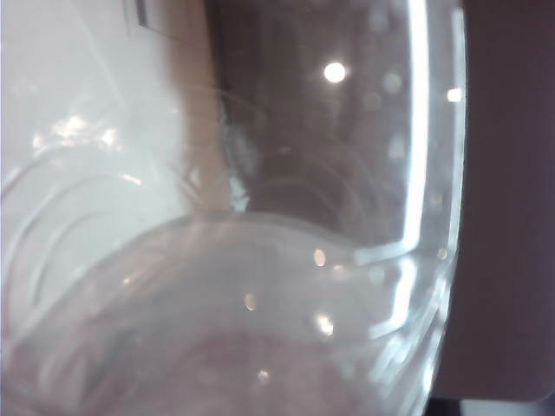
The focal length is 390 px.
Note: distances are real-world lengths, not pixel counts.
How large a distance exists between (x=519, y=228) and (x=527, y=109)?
10.6cm

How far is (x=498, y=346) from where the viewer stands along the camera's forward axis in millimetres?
393

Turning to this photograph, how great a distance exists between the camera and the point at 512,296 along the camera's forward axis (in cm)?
37.8

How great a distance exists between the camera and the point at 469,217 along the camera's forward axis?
36.7 centimetres

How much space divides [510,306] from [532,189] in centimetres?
11.5

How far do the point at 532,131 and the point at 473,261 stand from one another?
127 mm

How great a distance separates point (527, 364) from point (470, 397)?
0.221ft

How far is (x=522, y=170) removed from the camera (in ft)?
1.143

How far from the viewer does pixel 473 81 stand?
1.106 feet

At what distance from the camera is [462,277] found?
1.254 ft

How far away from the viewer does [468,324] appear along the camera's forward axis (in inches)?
15.49

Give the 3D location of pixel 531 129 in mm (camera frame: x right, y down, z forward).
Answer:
(213, -66, 339)

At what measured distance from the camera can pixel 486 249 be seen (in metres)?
0.372

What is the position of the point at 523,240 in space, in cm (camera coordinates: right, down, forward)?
(22.0, 3.1, 36.3)

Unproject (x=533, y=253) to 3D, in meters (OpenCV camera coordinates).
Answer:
(0.231, 0.043, 0.364)

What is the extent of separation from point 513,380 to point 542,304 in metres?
0.088

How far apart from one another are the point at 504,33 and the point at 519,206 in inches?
5.87

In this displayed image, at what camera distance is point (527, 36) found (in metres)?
0.322
